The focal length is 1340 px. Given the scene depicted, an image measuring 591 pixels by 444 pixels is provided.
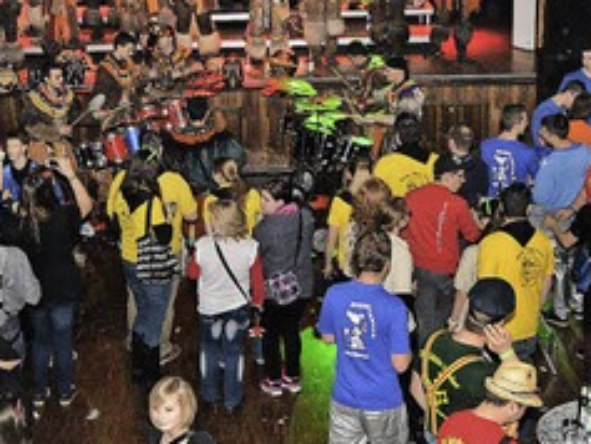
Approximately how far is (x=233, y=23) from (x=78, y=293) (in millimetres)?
9420

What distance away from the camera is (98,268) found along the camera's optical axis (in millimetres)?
10517

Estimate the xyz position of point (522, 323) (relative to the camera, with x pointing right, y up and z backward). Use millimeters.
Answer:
(1073, -481, -6463)

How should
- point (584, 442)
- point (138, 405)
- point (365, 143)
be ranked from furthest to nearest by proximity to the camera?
point (365, 143) > point (138, 405) > point (584, 442)

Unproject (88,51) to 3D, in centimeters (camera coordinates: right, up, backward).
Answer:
(-234, 193, -1504)

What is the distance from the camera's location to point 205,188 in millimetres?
9381

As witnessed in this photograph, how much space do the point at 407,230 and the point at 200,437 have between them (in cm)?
316

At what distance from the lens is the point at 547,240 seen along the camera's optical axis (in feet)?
21.3

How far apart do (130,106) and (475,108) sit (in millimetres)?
3376

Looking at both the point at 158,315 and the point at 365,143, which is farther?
the point at 365,143

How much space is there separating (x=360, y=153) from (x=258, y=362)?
1951mm

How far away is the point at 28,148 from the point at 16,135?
159 millimetres

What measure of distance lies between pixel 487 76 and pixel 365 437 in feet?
26.1

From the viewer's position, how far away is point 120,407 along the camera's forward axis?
25.7ft

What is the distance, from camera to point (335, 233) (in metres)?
7.58

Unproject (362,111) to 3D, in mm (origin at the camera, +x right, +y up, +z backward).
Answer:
(580, 965, -11786)

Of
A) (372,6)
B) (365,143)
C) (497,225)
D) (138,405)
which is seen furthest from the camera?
(372,6)

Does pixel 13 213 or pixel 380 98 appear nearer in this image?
pixel 13 213

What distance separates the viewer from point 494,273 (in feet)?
20.6

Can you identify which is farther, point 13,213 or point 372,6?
point 372,6

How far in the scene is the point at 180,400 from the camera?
4.40 m

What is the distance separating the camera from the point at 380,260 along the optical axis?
5476 millimetres

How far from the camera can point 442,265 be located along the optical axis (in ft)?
24.0
